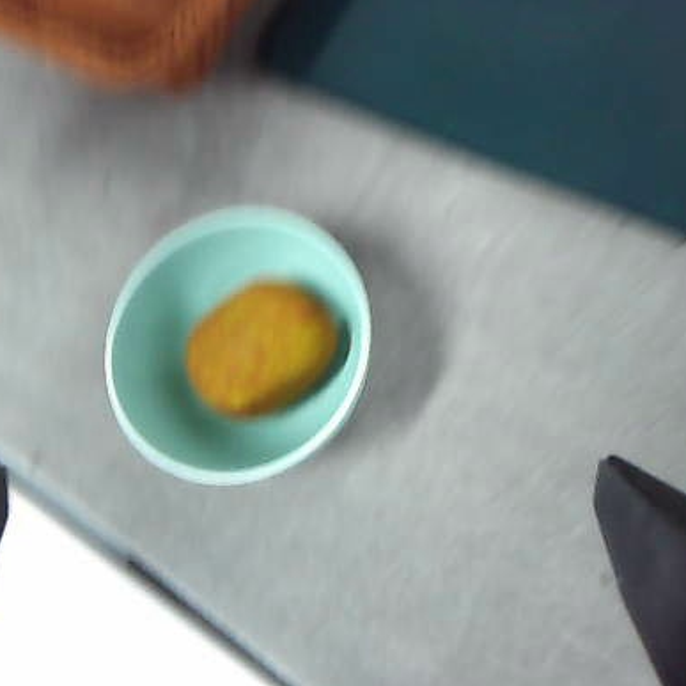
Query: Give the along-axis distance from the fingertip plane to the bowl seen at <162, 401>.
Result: 22.6 cm.
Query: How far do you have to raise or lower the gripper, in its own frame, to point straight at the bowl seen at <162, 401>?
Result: It's 11.1 cm down.
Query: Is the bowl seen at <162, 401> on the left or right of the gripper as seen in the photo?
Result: I'm going with left.
